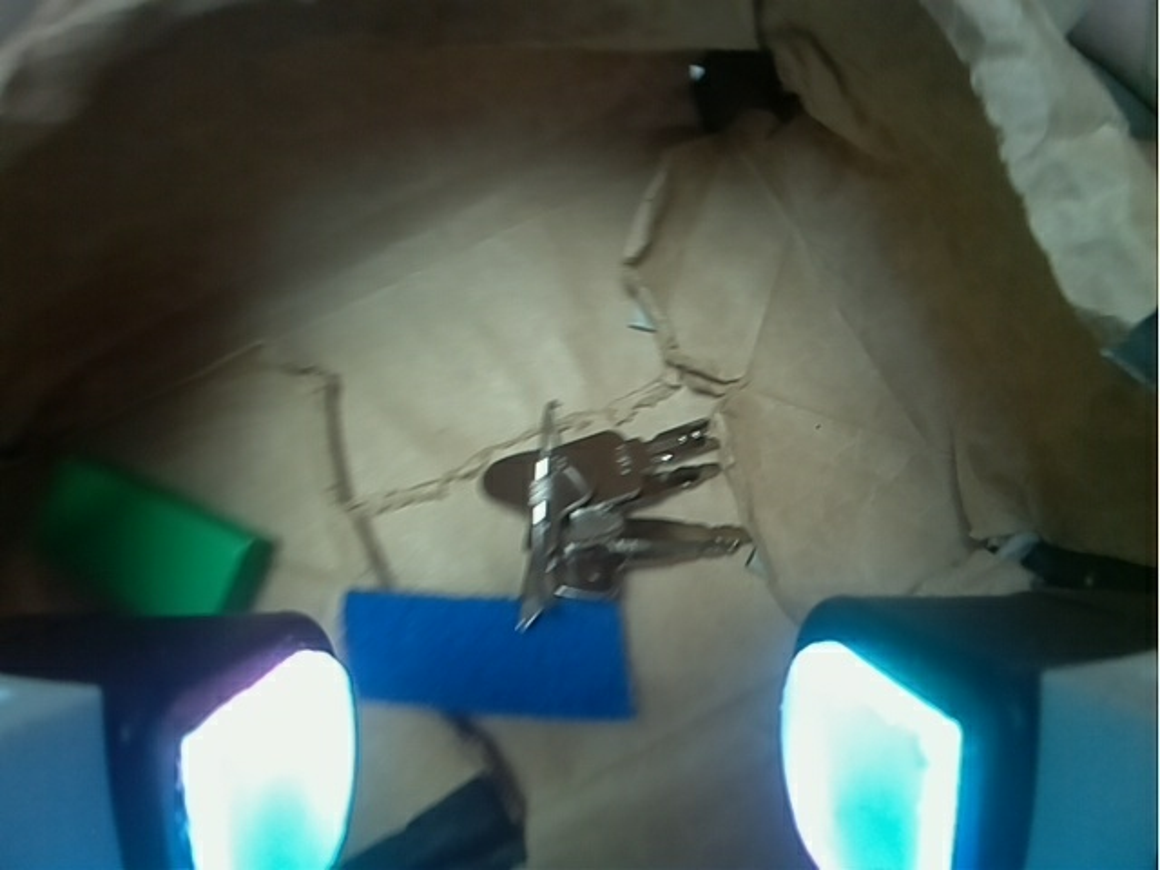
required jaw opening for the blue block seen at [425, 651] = 0.027 m
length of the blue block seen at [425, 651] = 0.068 m
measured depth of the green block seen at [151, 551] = 0.153 m
